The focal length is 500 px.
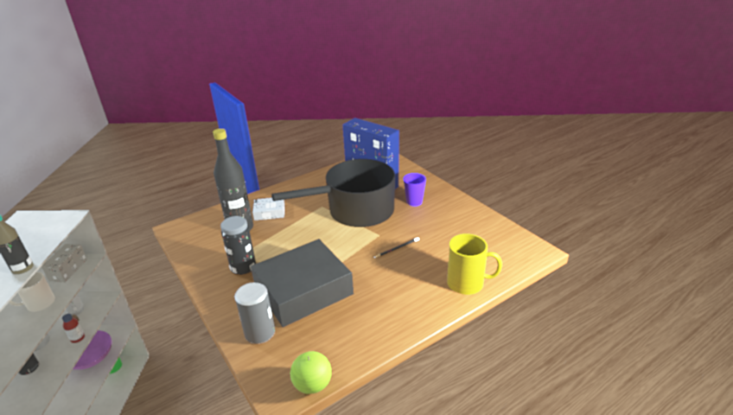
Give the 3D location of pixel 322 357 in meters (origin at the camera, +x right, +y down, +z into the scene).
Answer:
(-0.084, 0.288, 0.960)

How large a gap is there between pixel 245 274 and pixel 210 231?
23.7 cm

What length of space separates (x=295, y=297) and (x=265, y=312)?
7.6 cm

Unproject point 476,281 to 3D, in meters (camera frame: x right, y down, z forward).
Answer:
(0.255, 0.171, 1.158)

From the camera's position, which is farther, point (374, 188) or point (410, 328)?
point (374, 188)

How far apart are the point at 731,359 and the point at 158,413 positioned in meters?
2.33

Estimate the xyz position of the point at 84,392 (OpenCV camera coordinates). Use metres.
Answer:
(-1.026, 0.671, 1.820)

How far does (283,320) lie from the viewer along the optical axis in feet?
3.61

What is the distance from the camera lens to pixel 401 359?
1049mm

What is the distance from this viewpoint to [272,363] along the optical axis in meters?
1.03

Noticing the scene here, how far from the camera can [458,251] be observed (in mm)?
1205

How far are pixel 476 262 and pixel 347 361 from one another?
1.180 feet

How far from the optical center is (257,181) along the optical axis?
9.368 ft

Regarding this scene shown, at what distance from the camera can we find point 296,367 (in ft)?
3.08

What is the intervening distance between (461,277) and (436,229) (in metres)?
0.26

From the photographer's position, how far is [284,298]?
108.9 cm

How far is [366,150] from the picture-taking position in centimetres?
152.6

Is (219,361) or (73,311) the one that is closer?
(73,311)

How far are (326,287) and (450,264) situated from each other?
0.958 feet

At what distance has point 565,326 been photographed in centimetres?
224.6

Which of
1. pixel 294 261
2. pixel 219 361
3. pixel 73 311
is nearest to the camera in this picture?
pixel 294 261

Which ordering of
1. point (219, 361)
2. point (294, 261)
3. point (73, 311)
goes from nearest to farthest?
point (294, 261) < point (73, 311) < point (219, 361)
